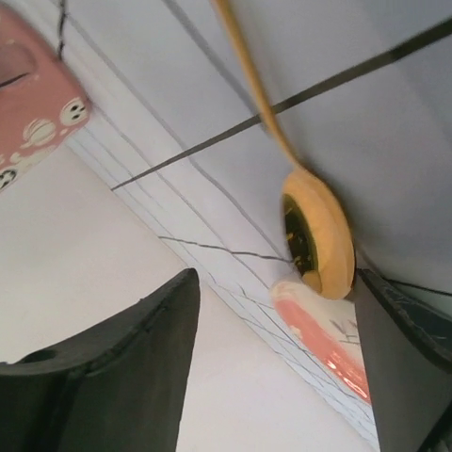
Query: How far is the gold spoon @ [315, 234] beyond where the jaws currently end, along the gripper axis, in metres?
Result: Looks like 0.008 m.
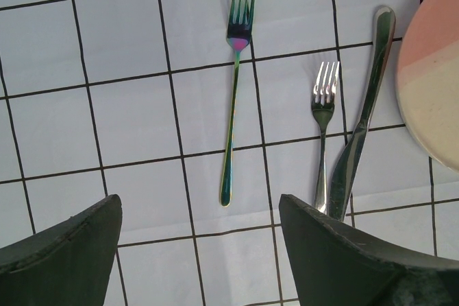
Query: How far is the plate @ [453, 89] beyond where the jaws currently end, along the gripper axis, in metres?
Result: Looks like 0.151 m.
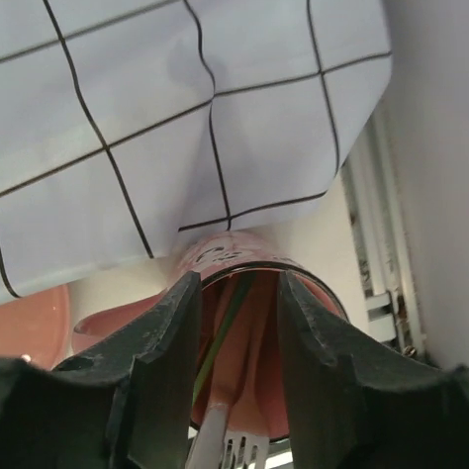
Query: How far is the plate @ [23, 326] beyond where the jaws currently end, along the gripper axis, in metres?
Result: Looks like 0.045 m.
